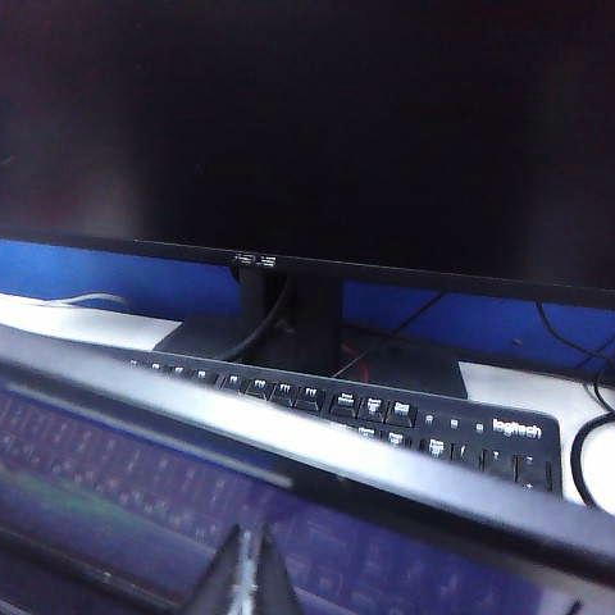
How far apart sideways are the gripper tips and the black Logitech keyboard at pixel 401,417, and in what direction?
Answer:
Right 69 mm.
how far do the fingers have to go forward to get to the black Logitech keyboard at pixel 401,417
Answer:
Approx. 232 mm.
